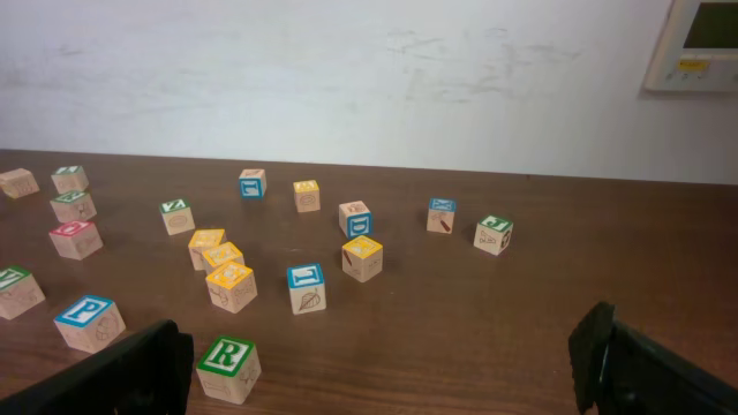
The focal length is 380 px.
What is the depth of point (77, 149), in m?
0.674
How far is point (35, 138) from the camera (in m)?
0.672
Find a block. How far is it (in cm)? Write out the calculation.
Position in the image: (228, 367)
Edges: (204, 354), (254, 383)
Span in the image = sqrt((254 - 204)**2 + (383 - 354)**2) = 58 px
Actual span ~ 4.1 cm
Depth = focal length * actual span / span in the image = 380 * 4.1 / 58 = 26.9 cm
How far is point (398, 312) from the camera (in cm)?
33.6
